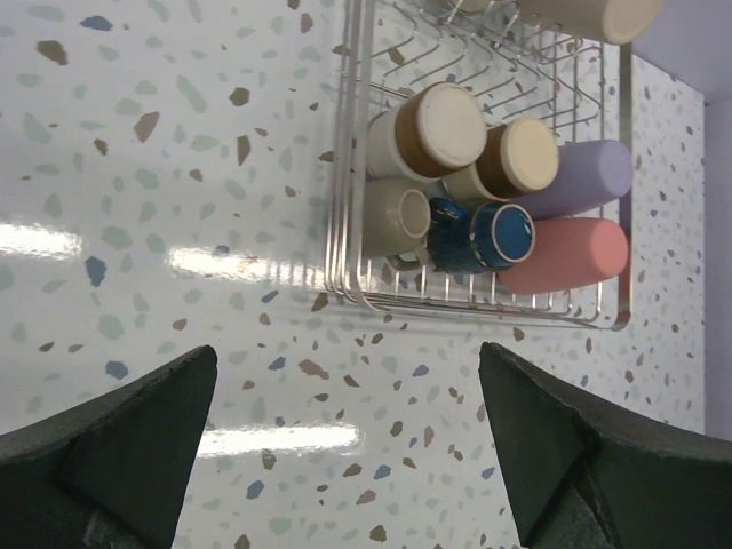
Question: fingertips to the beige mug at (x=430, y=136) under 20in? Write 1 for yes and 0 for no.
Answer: 1

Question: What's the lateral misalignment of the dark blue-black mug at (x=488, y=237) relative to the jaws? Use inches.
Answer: 4.1 right

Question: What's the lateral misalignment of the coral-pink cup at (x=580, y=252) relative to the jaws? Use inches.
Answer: 7.5 right

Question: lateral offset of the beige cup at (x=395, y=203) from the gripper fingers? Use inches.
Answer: 1.0 right

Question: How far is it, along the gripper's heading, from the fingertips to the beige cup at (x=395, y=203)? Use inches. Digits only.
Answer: 7.6

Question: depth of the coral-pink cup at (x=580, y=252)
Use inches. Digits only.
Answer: 15.3

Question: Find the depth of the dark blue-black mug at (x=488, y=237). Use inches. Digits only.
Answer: 14.4

